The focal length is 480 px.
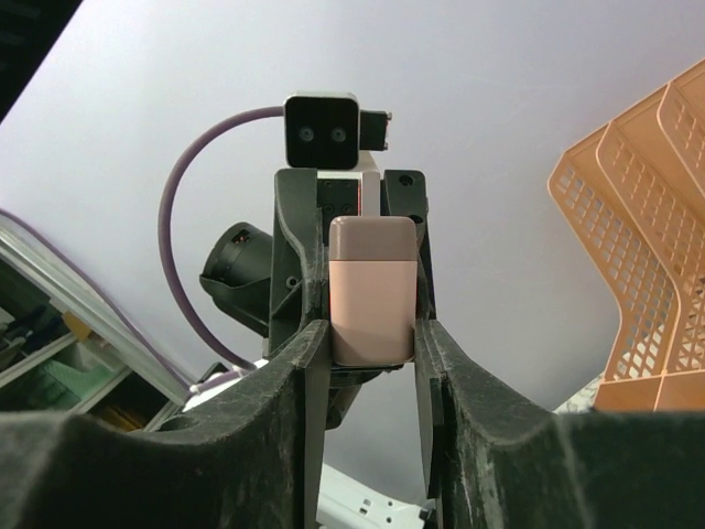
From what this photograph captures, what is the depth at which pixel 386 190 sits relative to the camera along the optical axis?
0.240 m

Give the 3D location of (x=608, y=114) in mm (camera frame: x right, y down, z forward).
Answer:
(348, -205, 617)

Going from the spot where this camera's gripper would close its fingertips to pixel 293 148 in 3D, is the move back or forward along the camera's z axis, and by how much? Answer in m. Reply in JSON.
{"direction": "forward", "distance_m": 0.131}

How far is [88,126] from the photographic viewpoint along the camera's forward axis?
751 mm

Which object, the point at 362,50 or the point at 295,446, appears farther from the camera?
the point at 362,50

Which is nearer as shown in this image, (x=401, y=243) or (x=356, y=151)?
(x=401, y=243)

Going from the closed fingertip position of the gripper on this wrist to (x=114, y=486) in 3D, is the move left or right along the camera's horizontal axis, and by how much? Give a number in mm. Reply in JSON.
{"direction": "left", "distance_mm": 27}

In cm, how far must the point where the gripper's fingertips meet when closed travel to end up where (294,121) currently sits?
16.4

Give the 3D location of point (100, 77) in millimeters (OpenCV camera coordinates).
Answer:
(-363, -272, 727)

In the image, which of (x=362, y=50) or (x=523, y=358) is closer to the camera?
(x=362, y=50)

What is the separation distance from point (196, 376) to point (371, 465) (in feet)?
1.132

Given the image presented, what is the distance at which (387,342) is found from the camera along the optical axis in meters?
0.135

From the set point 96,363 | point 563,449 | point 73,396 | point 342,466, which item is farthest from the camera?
point 96,363

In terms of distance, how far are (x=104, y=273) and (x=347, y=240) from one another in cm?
79.3

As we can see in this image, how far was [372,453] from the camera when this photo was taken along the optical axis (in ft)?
2.765

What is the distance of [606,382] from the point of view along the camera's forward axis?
524mm

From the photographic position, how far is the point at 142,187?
2.507ft

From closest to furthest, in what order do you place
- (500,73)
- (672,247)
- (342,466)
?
(672,247) → (500,73) → (342,466)

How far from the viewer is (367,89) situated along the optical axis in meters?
0.665

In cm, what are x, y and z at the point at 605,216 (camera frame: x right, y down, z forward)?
(34.6, -6.6, 62.3)

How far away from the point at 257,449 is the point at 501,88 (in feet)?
2.165

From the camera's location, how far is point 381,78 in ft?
2.156

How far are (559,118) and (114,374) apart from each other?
2.767m

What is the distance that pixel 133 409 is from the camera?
2.697m

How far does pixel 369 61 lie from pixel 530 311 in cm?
43.5

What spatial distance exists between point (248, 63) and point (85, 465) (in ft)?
2.369

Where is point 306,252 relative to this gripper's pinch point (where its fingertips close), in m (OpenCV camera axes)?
(-0.025, -0.024, 0.041)
